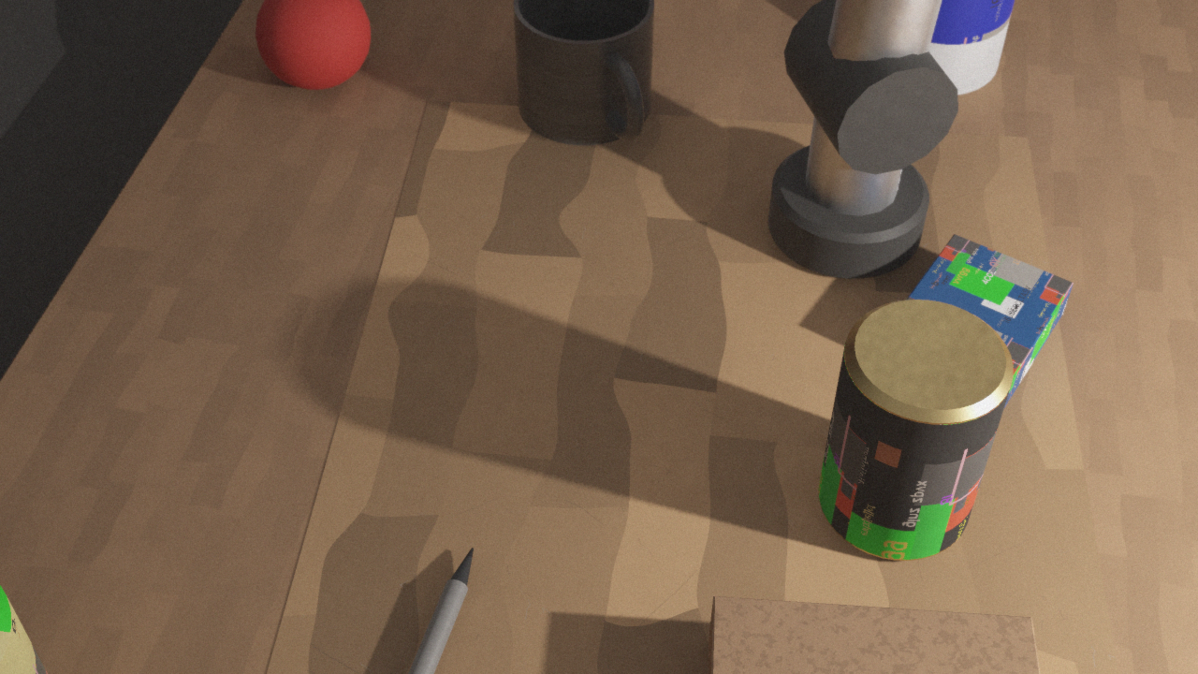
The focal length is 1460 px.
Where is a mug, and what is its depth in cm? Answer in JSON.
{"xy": [584, 73], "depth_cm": 87.1}
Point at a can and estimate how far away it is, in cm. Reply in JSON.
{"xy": [913, 427], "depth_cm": 62.4}
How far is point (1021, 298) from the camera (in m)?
0.784
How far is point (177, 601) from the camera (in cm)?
68.3
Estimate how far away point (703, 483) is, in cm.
73.0
